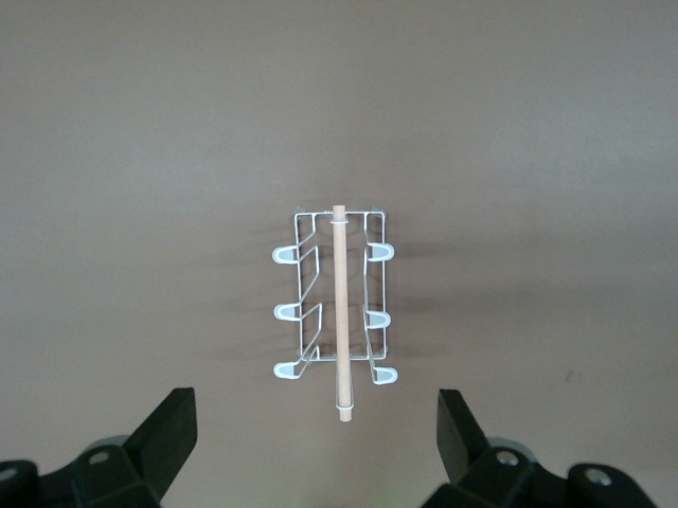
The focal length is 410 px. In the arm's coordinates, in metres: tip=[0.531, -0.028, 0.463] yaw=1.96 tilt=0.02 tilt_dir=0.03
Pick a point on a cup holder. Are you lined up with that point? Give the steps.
Cup holder: pixel (337, 312)
Going straight down, the gripper lands at: (334, 287)
Offset right in the image: about 0.003 m
Offset up in the image: about -0.028 m
Image right, in the arm's axes = (cos(yaw), sin(yaw)) = (cos(1.96), sin(1.96)) = (-0.379, 0.925)
Image up, in the arm's axes = (-sin(yaw), cos(yaw)) = (-0.925, -0.379)
Move = offset right * image right + offset up * image up = 0.003 * (-0.379, 0.925) + (-0.028) * (-0.925, -0.379) = (0.025, 0.013) m
Goal = tip + move = (0.531, -0.028) + (0.025, 0.013) = (0.556, -0.015) m
Distance to move = sqrt(0.025^2 + 0.013^2) = 0.028 m
Lined up (within 0.02 m)? 0.028 >= 0.02, so no
